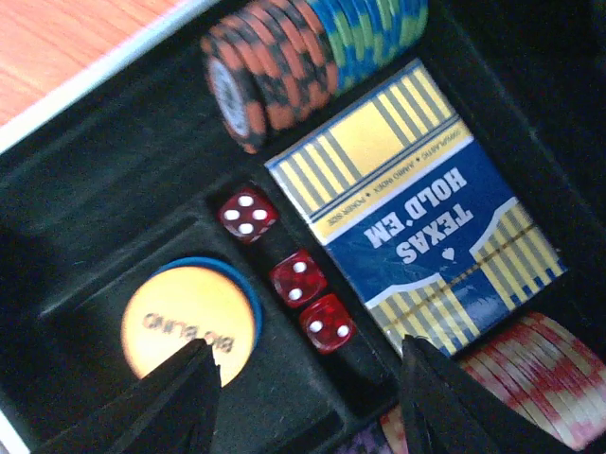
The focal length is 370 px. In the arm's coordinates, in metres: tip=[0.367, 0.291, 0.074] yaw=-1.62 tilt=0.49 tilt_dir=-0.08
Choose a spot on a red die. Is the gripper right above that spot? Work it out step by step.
Red die: pixel (327, 323)
Spot straight below the gripper: (306, 325)
Error right in the picture: about 0.008 m
Error up in the picture: about 0.000 m
Picture right, in the arm's axes = (cos(yaw), sin(yaw)) = (cos(-1.62), sin(-1.62)) = (-0.049, -0.999)
Picture up, in the arm's axes = (-sin(yaw), cos(yaw)) = (0.999, -0.049)
Move = error right * picture right + error up * picture up = 0.008 * (-0.049, -0.999) + 0.000 * (0.999, -0.049) = (0.000, -0.008) m
New position = tip + move = (0.367, 0.291) + (0.000, -0.008) = (0.367, 0.283) m
Length of the move = sqrt(0.000^2 + (-0.008)^2) = 0.008 m
Lined up (within 0.02 m)? 0.008 < 0.02, so yes
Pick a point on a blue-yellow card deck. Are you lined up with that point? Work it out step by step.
Blue-yellow card deck: pixel (394, 186)
Spot straight below the gripper: (306, 325)
Error right in the picture: about 0.030 m
Error up in the picture: about 0.049 m
Picture right, in the arm's axes = (cos(yaw), sin(yaw)) = (cos(-1.62), sin(-1.62)) = (-0.049, -0.999)
Picture up, in the arm's axes = (-sin(yaw), cos(yaw)) = (0.999, -0.049)
Move = error right * picture right + error up * picture up = 0.030 * (-0.049, -0.999) + 0.049 * (0.999, -0.049) = (0.047, -0.032) m
New position = tip + move = (0.367, 0.291) + (0.047, -0.032) = (0.414, 0.259) m
Length of the move = sqrt(0.047^2 + (-0.032)^2) = 0.057 m
Lined up (within 0.02 m)? 0.057 >= 0.02, so no
